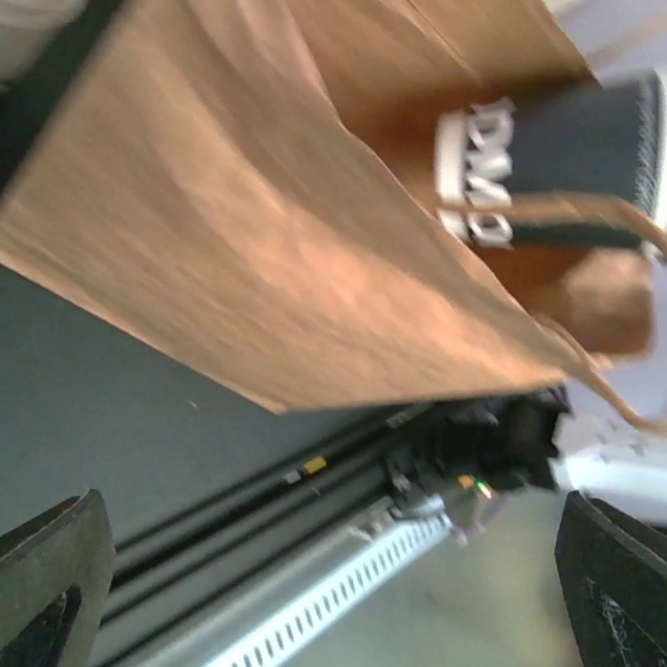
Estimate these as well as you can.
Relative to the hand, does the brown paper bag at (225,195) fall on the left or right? Left.
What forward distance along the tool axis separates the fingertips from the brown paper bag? About 14.5 cm.
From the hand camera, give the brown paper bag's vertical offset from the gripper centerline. Up: 2.9 cm.
